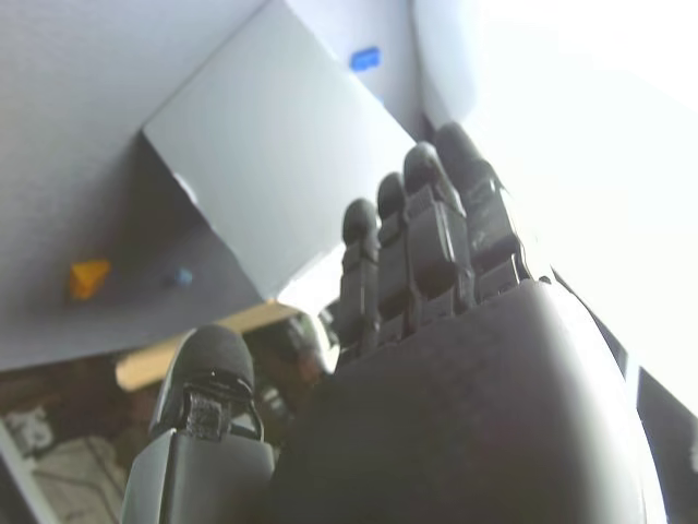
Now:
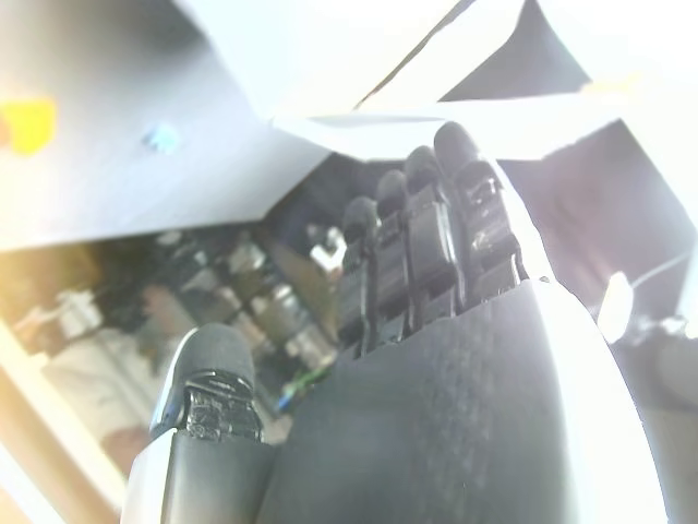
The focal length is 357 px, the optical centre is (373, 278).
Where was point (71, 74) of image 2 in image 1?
[127, 243]
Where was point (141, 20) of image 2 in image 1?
[181, 208]
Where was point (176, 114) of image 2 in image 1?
[196, 258]
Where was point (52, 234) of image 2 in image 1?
[80, 350]
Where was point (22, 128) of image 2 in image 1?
[86, 280]
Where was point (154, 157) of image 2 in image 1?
[173, 288]
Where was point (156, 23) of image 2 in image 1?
[191, 208]
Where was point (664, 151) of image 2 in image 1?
[578, 278]
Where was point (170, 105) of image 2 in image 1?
[193, 253]
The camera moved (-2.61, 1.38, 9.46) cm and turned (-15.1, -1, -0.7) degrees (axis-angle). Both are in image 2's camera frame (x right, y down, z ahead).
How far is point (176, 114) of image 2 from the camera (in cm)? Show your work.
In image 1: (196, 258)
Lens distortion: small
Corrected for the turn = (196, 258) rotated by (15.1, 1, 0.7) degrees = (196, 158)
Parallax in y = 158 - 114 = 44 px
Pixels from centre = 158 - 278 = -120 px
Depth = (focal length * move down - pixels from centre * move ahead) / parallax = (357 * 1.38 - (-120) * 9.46) / 44 = (492.66 - (-1135.2)) / 44 = 1627.86 / 44 = 37.0 cm
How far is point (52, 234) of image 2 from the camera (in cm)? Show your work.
In image 1: (80, 350)
Lens distortion: small
Corrected for the turn = (80, 350) rotated by (15.1, 1, 0.7) degrees = (95, 251)
Parallax in x = 95 - 52 = 43 px
Pixels from centre = 95 - 373 = -278 px
Depth = (focal length * move right - pixels from centre * move ahead) / parallax = (357 * (-2.61) - (-278) * 9.46) / 43 = (-931.77 - (-2629.88)) / 43 = 1698.11 / 43 = 39.5 cm
